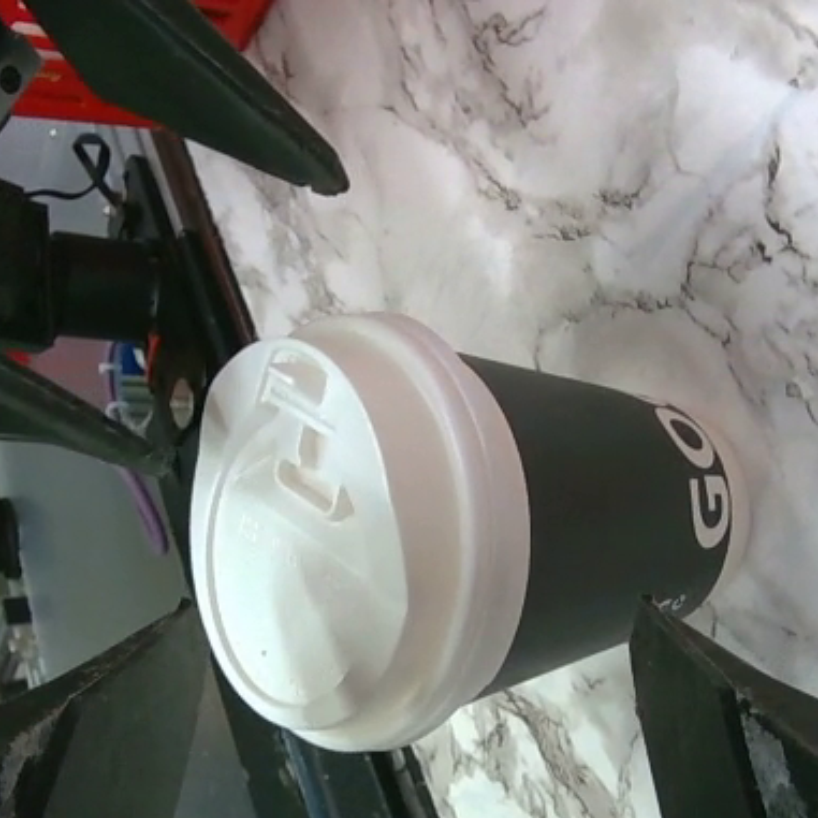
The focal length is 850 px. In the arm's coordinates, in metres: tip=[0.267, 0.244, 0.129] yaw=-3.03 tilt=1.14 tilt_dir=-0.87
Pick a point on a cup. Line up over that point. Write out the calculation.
Cup: at (466, 544)
Going straight down, the gripper lands at: (420, 630)
Offset right in the image ≈ 0.008 m
Offset up in the image ≈ 0.015 m
Image right, in the arm's axes = (cos(yaw), sin(yaw)) = (cos(-3.03), sin(-3.03)) = (-0.994, -0.111)
Image up, in the arm's axes = (-sin(yaw), cos(yaw)) = (0.111, -0.994)
Move = offset right × image right + offset up × image up = 0.008 × (-0.994, -0.111) + 0.015 × (0.111, -0.994) = (-0.006, -0.016) m
Target = tip + move = (0.267, 0.244) + (-0.006, -0.016) = (0.261, 0.228) m
Distance to move = √((-0.006)² + (-0.016)²) = 0.017 m
Lined up already (within 0.02 m)? 0.017 < 0.02, so yes
